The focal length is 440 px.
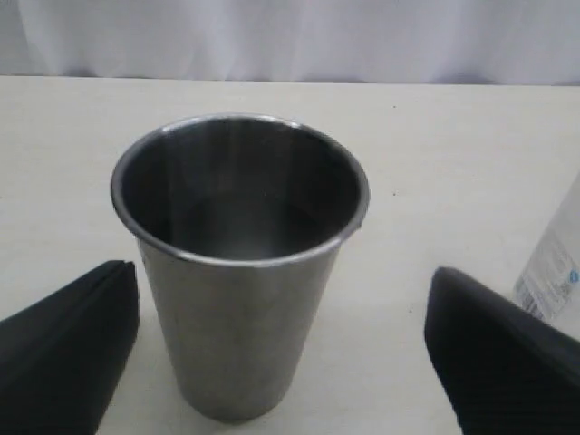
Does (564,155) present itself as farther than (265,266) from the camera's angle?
Yes

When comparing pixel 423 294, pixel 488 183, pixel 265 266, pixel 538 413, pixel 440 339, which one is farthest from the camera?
pixel 488 183

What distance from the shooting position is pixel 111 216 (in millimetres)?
316

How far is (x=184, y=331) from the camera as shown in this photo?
16.4 cm

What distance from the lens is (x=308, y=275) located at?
143 mm

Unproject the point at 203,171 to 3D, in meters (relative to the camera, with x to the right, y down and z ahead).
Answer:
(-0.039, -0.012, 0.203)

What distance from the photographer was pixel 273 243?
0.22 metres

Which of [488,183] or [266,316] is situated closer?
[266,316]

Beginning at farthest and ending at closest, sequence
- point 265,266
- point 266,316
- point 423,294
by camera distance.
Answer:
point 423,294 → point 266,316 → point 265,266

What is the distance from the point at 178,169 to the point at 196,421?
0.395ft

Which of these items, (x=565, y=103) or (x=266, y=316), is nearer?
(x=266, y=316)

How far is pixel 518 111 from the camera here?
0.50 metres

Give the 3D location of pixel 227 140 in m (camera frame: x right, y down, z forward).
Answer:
(-0.027, -0.025, 0.200)

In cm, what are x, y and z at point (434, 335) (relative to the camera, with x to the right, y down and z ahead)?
(3.5, 3.3, 10.8)

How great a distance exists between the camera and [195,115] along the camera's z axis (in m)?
0.44

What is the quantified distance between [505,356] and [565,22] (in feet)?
1.91

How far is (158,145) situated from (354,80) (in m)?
0.40

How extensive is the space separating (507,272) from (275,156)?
0.652 ft

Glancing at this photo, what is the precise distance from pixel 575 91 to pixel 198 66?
459 mm

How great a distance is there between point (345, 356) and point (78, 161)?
0.26 metres

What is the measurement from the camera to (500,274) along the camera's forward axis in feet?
0.99

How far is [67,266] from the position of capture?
27.6 centimetres

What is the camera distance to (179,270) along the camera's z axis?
0.440ft
